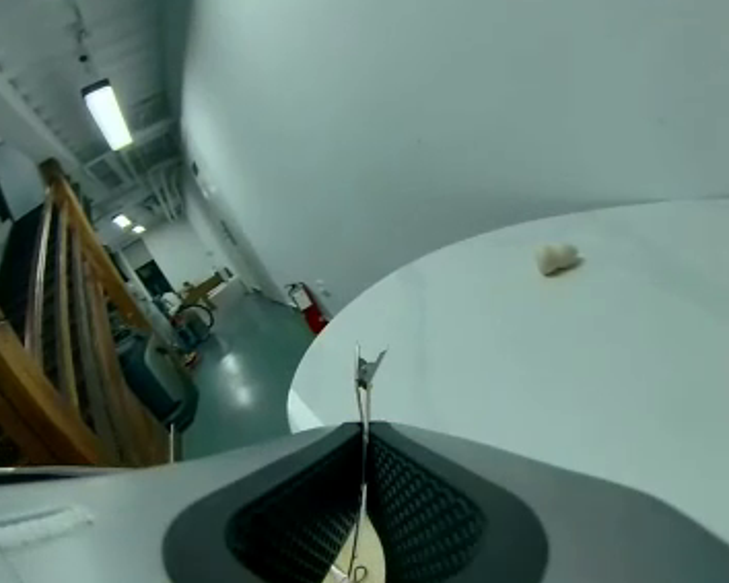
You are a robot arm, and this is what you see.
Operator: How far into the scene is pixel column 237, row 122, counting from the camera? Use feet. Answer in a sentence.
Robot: It's about 4.8 feet away.
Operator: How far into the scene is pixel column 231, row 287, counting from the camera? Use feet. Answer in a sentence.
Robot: It's about 13.7 feet away.
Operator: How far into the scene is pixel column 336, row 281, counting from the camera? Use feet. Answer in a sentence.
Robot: It's about 5.4 feet away.
